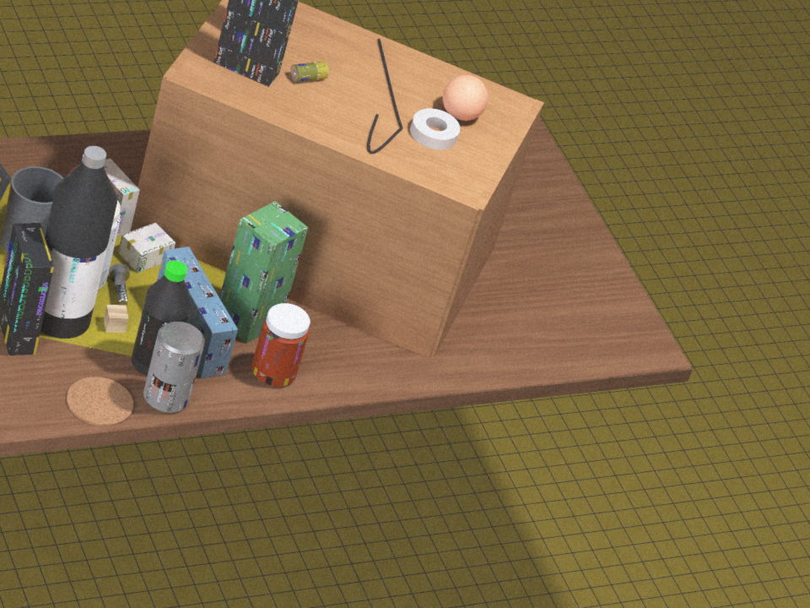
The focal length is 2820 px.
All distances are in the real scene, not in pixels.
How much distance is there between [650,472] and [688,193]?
35.00 inches

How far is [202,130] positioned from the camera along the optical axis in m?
4.071

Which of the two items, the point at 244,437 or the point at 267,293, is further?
the point at 244,437

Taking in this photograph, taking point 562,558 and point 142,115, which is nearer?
point 562,558

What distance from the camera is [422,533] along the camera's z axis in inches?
200.94

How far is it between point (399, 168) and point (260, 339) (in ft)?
1.031

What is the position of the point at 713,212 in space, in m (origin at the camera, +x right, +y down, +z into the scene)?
(0.659, -0.196, 6.019)

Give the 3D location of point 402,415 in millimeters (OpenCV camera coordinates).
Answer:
(-6, 211, 5320)

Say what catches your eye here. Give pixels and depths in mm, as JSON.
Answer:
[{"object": "battery", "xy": [309, 71], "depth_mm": 4097}, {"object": "ball", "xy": [465, 97], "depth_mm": 4088}]

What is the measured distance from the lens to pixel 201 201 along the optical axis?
163.34 inches

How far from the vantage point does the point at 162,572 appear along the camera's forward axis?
192.29 inches

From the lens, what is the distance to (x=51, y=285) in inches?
156.03

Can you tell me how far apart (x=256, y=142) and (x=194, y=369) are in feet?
1.173

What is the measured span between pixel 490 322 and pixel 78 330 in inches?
25.41

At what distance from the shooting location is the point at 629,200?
19.616 feet

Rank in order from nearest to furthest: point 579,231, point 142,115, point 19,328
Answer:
point 19,328
point 579,231
point 142,115

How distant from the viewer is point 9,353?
396.8 centimetres

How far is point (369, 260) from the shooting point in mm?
4107
